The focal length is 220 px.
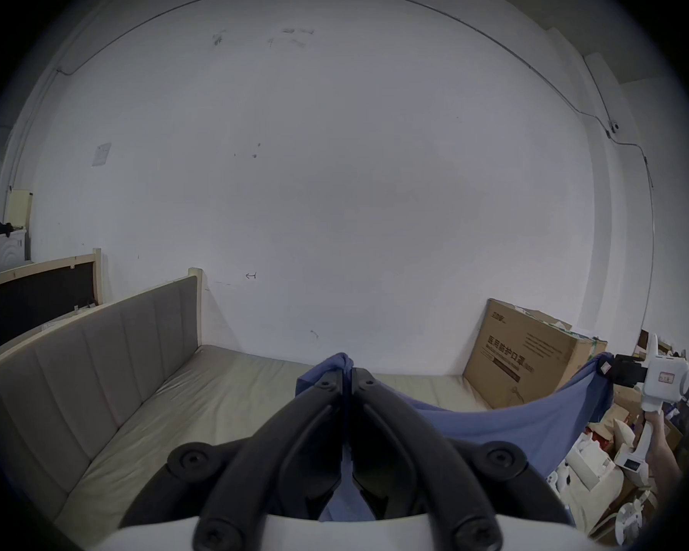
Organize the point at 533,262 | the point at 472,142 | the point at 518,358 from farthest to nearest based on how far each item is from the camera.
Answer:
the point at 533,262
the point at 472,142
the point at 518,358

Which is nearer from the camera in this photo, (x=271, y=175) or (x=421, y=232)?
(x=271, y=175)

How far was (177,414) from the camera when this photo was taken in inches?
18.43

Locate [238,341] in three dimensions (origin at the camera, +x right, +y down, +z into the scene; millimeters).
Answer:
(-527, 325, 974)

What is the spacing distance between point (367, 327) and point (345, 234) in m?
0.452

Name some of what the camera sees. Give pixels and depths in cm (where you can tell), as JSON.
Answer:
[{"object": "olive-beige mattress", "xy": [215, 390], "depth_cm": 65.9}, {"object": "padded grey headboard", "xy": [95, 353]}]

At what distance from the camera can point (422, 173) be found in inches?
36.30

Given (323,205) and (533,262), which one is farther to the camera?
(533,262)

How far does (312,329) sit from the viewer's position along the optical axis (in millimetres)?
1000

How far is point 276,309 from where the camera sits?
97.1 cm

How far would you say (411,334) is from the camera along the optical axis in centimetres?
105.3

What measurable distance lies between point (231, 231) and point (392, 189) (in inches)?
29.46

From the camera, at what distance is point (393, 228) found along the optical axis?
959 millimetres

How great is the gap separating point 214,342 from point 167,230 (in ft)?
2.042

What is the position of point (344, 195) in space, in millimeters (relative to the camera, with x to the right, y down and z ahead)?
(-1, -352, 915)

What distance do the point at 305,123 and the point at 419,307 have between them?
3.413ft

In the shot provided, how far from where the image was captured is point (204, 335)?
3.122 feet

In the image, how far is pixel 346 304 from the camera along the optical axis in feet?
3.270
